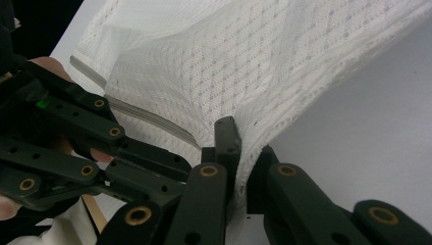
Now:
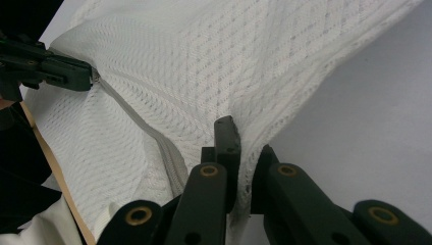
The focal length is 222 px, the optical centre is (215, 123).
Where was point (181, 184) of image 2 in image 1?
hidden
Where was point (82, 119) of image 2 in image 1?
hidden
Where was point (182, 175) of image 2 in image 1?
hidden
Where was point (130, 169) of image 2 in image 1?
hidden
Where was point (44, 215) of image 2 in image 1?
[63, 218]
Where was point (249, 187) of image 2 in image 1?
moved
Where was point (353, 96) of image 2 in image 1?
[396, 112]
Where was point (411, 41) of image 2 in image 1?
out of view
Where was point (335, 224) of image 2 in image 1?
on the gripper
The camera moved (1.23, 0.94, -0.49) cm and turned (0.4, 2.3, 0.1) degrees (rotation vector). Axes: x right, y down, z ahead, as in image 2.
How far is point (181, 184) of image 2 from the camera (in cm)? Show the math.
In image 1: hidden, so can't triangulate
Depth ≈ 14.0 cm
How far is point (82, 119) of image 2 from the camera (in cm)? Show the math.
In image 1: hidden, so can't triangulate
Depth ≈ 22.2 cm
